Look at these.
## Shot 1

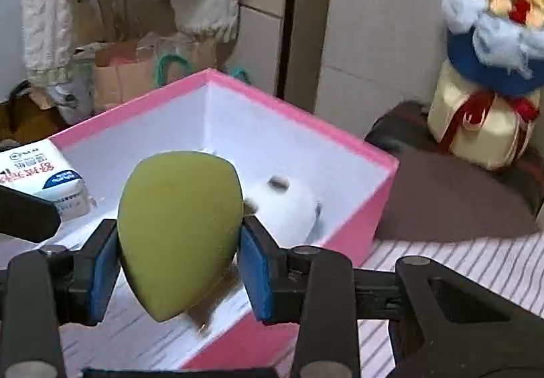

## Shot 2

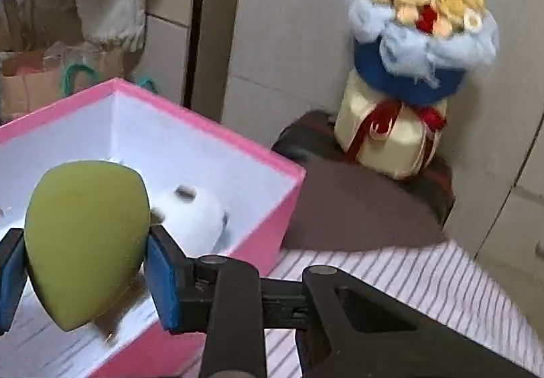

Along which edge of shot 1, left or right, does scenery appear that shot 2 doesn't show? left
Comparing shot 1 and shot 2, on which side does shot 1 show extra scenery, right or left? left
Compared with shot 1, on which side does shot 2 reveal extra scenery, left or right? right
